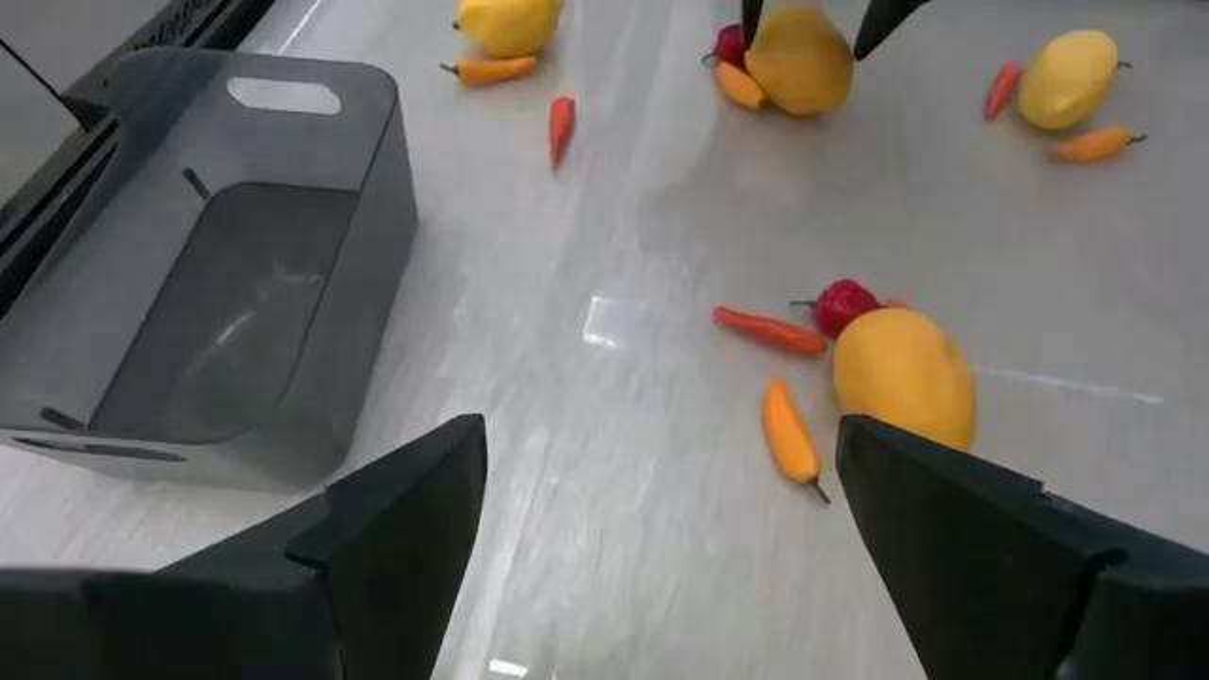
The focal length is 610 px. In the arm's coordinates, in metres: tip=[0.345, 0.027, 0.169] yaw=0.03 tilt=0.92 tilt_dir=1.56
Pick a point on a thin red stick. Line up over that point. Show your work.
Thin red stick: pixel (561, 129)
Spot straight below the gripper: (613, 615)
Gap right in the image ≈ -0.033 m
Gap up in the image ≈ 0.275 m
Image right, in the arm's axes = (cos(yaw), sin(yaw)) = (cos(0.03), sin(0.03)) = (1.000, 0.030)
Image up, in the arm's axes = (-sin(yaw), cos(yaw)) = (-0.030, 1.000)
Move = gap right · image right + gap up · image up = -0.033 · (1.000, 0.030) + 0.275 · (-0.030, 1.000) = (-0.041, 0.274) m
New position = tip + move = (0.345, 0.027) + (-0.041, 0.274) = (0.304, 0.301) m
Length of the move = √((-0.041)² + 0.274²) = 0.277 m
Lined up to begin with (within 0.02 m)? 0.277 ≥ 0.02, so no
